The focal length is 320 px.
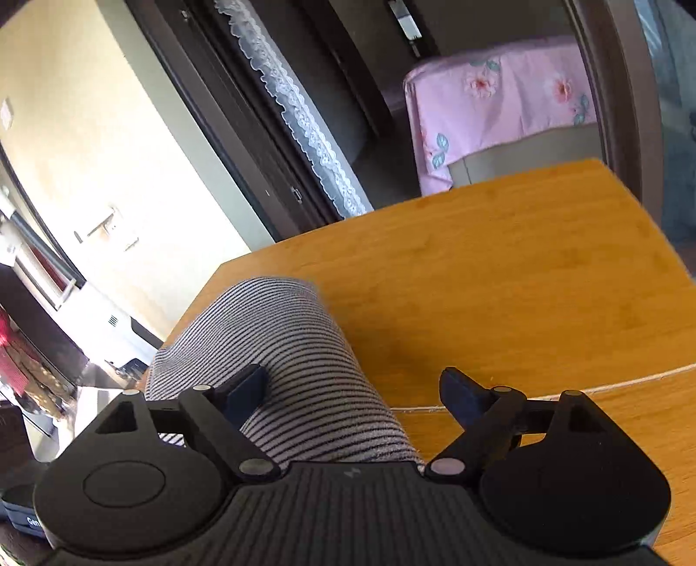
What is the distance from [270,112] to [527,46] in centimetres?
90.2

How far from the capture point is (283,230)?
71.6 cm

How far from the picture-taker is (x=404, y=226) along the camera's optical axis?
1.087ft

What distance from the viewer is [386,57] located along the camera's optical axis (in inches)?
120.75

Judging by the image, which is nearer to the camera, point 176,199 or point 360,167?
point 176,199

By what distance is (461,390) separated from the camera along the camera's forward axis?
0.102 meters

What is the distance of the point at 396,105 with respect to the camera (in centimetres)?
328.6

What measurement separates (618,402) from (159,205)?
79.4cm

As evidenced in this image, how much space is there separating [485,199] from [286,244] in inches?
10.89

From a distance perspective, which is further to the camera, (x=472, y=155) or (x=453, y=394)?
(x=472, y=155)

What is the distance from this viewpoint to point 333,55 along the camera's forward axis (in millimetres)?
2419

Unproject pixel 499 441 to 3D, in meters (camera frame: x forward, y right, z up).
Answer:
(0.064, 0.034, -0.034)

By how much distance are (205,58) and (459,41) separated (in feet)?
8.996

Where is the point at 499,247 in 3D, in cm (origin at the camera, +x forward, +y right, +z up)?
(23.8, 11.6, 3.9)

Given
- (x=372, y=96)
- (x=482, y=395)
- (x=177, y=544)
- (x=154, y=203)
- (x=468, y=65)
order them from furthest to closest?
(x=372, y=96) → (x=468, y=65) → (x=154, y=203) → (x=482, y=395) → (x=177, y=544)

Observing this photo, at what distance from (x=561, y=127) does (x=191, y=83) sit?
1.146m

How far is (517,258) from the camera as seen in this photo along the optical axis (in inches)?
8.57

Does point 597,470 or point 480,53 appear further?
point 480,53

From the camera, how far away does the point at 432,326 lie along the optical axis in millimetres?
212

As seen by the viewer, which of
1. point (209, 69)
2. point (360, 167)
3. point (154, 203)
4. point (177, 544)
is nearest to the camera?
point (177, 544)

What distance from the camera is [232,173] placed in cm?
62.8

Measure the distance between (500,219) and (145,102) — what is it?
0.640m

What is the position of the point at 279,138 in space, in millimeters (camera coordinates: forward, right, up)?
(731, -183, 392)
